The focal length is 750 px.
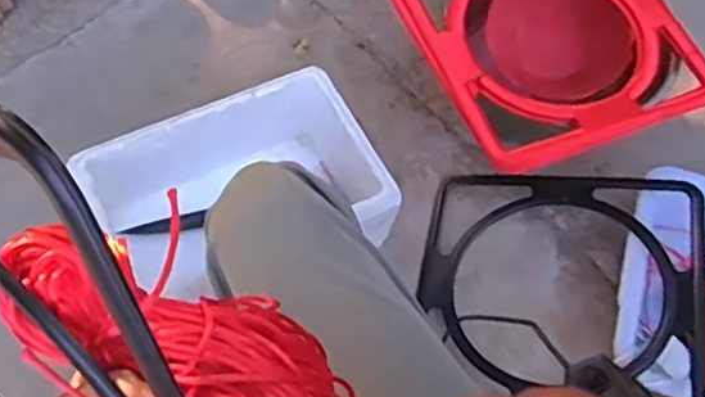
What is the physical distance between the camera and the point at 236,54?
1.139m

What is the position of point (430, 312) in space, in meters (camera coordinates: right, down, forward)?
(0.097, 0.147, 0.962)

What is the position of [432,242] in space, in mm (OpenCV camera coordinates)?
(105, 60, 1024)

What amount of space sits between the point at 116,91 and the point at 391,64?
1.368 feet

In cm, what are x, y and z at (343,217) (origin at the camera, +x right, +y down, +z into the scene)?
(-0.8, 1.4, 53.6)

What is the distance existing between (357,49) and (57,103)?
45.8cm

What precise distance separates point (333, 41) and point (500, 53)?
0.265 m

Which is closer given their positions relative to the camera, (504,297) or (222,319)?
(222,319)

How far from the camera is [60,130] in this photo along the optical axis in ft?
3.397

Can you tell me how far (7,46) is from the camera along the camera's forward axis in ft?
3.641

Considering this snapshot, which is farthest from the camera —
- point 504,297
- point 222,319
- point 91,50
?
point 91,50

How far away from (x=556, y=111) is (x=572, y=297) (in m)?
0.246

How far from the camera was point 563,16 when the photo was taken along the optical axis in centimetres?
113.5

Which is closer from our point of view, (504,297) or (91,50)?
(504,297)

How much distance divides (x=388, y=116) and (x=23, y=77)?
540mm

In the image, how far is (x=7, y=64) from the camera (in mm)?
1086

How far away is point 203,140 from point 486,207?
404mm

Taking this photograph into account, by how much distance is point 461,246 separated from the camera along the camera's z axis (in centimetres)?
102.0

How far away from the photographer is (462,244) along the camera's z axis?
3.349ft

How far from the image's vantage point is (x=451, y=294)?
3.203 ft

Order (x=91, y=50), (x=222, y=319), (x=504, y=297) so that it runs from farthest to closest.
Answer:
(x=91, y=50) → (x=504, y=297) → (x=222, y=319)

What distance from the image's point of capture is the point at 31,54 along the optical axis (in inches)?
43.23

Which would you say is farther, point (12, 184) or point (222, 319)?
point (12, 184)
